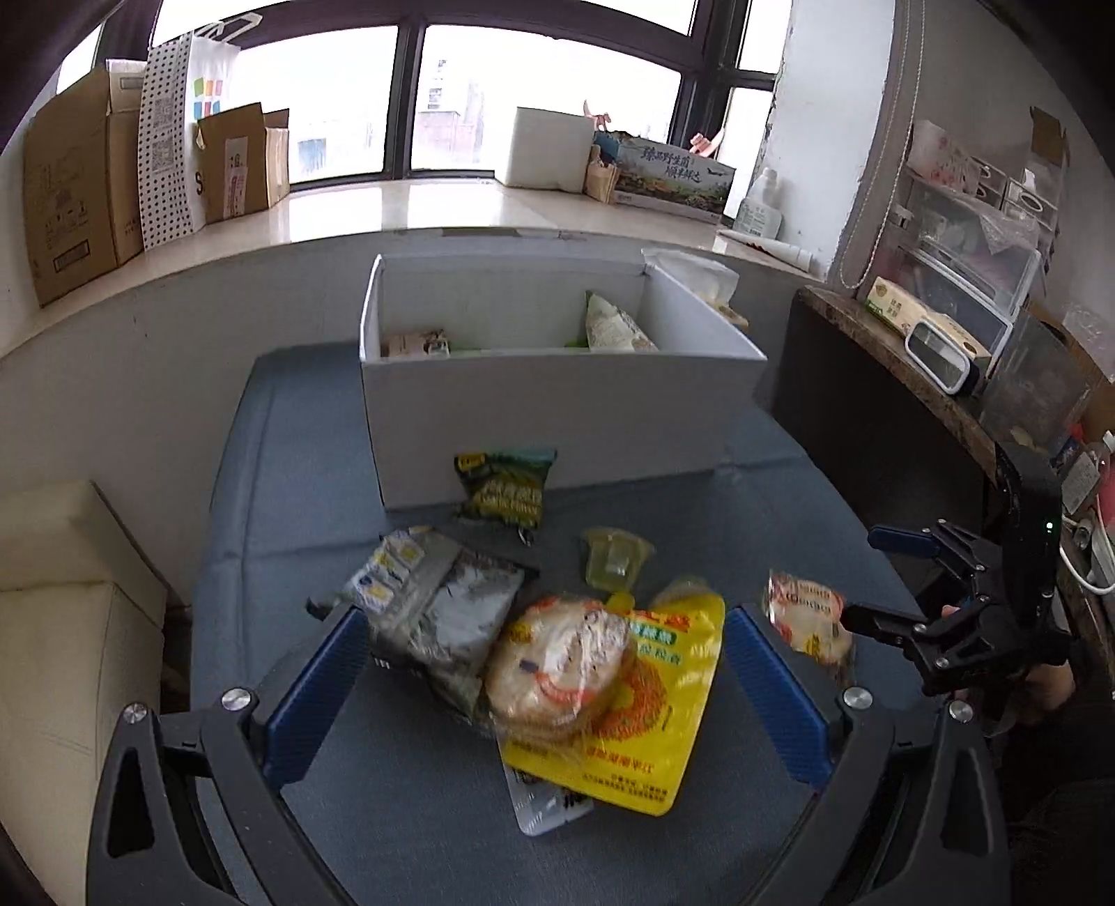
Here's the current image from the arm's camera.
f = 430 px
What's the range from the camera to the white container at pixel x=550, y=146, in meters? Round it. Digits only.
0.64
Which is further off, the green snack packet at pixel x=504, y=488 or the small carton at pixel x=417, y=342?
small carton
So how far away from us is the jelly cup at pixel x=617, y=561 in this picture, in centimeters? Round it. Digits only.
26
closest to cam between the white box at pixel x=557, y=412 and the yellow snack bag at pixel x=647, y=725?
yellow snack bag
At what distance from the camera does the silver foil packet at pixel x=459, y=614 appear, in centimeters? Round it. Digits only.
21
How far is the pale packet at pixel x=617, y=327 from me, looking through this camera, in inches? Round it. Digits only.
16
